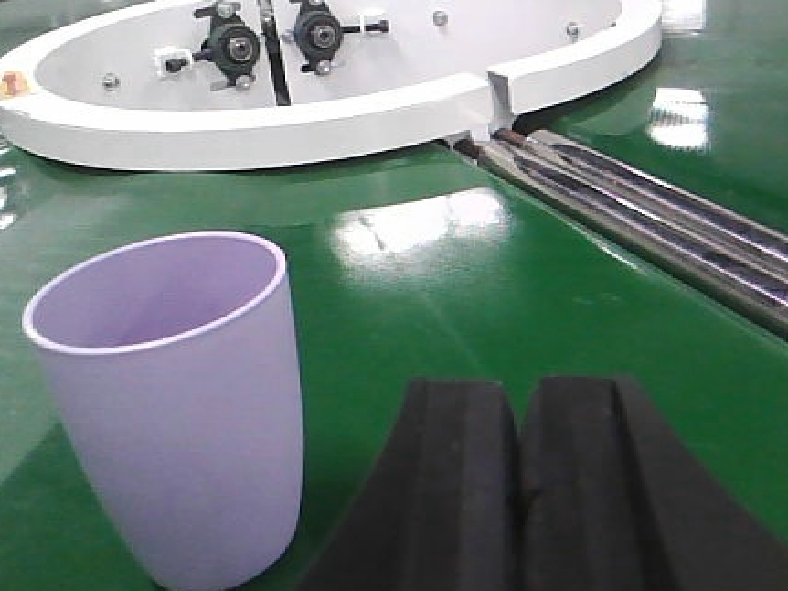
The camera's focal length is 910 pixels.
the lilac cup depth along approach from fingertips: 12.9 centimetres
the lilac cup left or right of hand: Left
